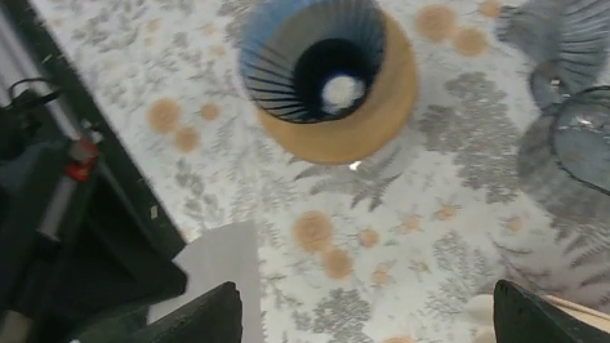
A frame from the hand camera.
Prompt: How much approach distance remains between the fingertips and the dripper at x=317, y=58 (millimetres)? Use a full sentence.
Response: Along the gripper's pointing direction, the dripper at x=317, y=58 lies ahead of the fingertips by 247 millimetres.

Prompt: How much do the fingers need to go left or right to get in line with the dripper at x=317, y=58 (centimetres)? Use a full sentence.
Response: To be in line with the dripper at x=317, y=58, the fingertips should slide 3.6 centimetres to the left.

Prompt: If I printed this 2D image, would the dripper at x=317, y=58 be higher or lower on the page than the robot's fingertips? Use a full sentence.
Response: The dripper at x=317, y=58 is higher in the 2D image.

